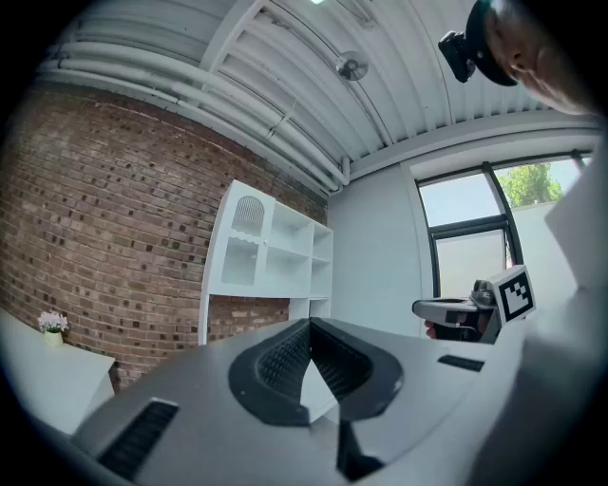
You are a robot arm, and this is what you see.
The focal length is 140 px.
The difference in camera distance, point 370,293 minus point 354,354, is 1.2 m.
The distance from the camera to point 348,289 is 1.4 m.
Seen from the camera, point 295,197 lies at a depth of 1.6 m.
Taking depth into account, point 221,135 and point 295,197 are 1.0 m apart.
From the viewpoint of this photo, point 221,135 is 1.0 m away.
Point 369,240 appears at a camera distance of 1.4 m.
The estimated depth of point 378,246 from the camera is 1.3 m.
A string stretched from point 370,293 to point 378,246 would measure 0.5 m.
